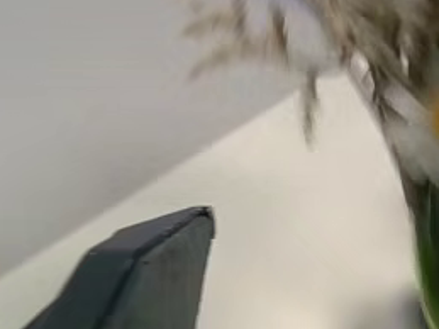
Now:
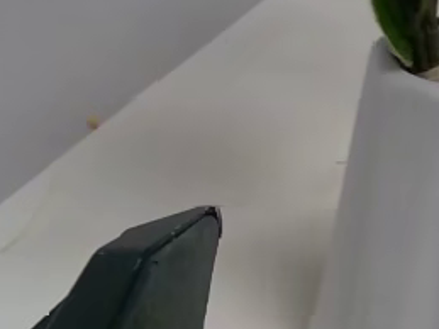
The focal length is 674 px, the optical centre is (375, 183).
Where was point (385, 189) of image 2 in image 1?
out of view
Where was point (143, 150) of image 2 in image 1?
hidden
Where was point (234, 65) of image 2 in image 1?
hidden
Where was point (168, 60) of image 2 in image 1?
[90, 208]
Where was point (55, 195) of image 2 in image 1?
out of view
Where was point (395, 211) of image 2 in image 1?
out of view
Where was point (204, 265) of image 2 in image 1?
on the gripper
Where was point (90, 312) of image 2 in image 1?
on the gripper
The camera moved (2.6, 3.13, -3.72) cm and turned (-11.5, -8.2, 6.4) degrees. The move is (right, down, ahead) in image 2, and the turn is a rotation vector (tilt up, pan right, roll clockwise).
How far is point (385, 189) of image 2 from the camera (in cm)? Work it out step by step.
Match in image 1: out of view, so can't triangulate
Depth ≈ 18.6 cm
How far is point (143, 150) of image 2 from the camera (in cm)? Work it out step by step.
Match in image 1: hidden, so can't triangulate
Depth ≈ 36.9 cm
